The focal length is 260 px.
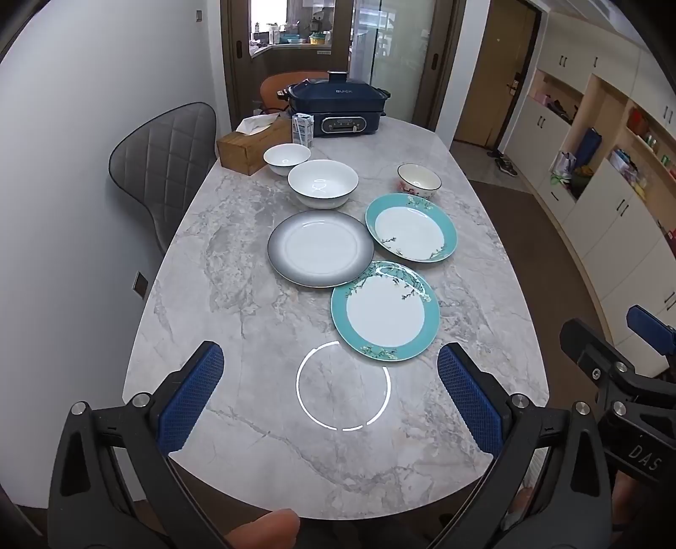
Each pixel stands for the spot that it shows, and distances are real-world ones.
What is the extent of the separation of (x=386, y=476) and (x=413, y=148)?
3.026 feet

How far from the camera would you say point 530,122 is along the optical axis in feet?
6.540

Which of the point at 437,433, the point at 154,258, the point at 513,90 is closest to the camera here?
the point at 437,433

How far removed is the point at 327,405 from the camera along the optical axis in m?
0.345

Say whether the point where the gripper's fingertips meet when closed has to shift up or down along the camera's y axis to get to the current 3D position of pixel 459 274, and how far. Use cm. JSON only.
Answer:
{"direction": "up", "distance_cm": 2.7}

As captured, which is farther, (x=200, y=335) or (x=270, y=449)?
(x=200, y=335)

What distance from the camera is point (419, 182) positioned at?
1.982 feet

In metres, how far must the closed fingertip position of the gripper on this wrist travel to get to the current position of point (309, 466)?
0.288

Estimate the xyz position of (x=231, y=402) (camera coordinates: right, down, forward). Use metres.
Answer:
(-0.147, 0.197, 0.336)

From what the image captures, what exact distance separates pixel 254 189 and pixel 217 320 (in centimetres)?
35.7

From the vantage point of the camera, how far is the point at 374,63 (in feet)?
4.902

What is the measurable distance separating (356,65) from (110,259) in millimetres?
1978

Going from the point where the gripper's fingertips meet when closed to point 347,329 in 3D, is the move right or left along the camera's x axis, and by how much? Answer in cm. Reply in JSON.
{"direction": "right", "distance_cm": 2.9}

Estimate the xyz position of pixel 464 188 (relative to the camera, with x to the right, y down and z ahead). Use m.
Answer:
(0.413, -0.254, 0.699)

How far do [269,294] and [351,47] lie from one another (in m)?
1.847

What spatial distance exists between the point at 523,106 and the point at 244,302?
3.587m

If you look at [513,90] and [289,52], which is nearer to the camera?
[289,52]

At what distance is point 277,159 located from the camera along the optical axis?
0.630 m

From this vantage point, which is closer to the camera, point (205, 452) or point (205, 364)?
point (205, 364)

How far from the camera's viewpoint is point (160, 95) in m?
0.838

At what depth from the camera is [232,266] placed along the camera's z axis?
18.93 inches

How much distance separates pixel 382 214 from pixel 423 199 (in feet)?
0.386

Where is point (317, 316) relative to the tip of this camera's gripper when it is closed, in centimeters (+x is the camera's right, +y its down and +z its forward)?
(-2.0, 4.2, 30.0)

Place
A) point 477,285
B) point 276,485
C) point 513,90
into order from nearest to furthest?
point 276,485 < point 477,285 < point 513,90

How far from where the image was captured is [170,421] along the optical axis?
0.212 ft

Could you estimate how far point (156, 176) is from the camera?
0.740 m

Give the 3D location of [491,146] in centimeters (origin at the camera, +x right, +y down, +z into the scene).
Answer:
(218.7, -167.6, 274.1)
